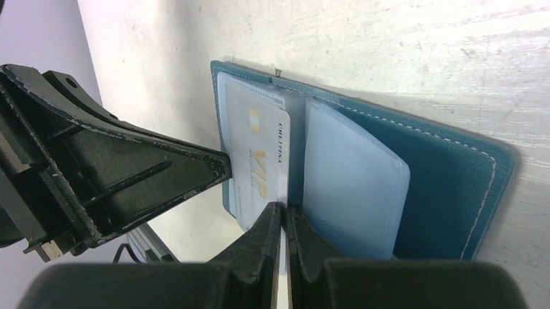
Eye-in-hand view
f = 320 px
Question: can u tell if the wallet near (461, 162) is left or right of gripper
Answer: right

